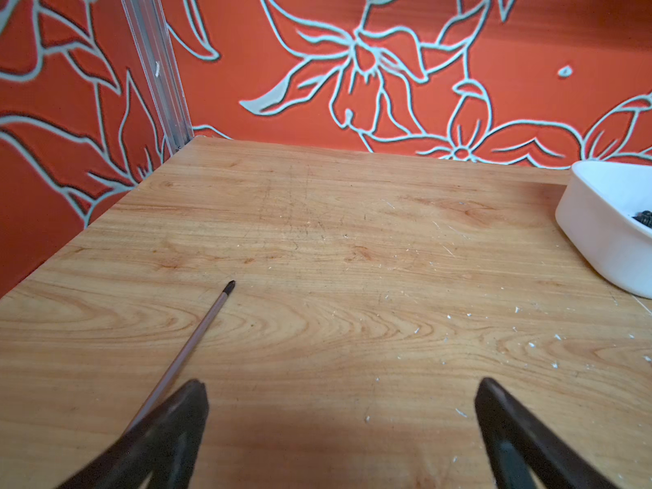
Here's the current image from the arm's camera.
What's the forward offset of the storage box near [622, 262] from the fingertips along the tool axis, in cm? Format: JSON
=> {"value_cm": 15}
